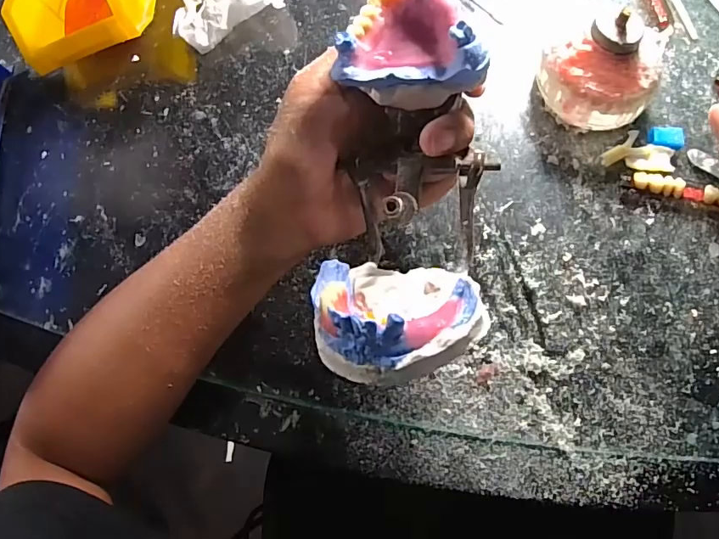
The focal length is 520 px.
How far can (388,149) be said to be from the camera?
0.236 metres

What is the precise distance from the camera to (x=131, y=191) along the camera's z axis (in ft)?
1.085

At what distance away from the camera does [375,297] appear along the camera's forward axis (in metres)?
0.213

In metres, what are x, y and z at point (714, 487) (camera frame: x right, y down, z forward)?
(0.211, 0.136, 0.245)

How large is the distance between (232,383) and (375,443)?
0.091 meters

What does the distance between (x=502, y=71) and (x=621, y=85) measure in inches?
3.37

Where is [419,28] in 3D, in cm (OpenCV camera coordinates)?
(2.3, -10.7, 21.5)

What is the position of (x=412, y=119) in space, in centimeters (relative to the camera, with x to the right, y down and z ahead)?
(2.3, -6.9, 23.2)

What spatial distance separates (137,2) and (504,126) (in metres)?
0.290

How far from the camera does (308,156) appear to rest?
9.02 inches

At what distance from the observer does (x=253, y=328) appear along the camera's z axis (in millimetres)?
300

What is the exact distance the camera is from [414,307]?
20.5 cm

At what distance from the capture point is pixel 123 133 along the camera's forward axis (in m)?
0.341

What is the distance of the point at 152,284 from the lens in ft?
0.819

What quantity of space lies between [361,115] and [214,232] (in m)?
0.090

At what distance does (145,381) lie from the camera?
251mm

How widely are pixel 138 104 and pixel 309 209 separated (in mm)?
195
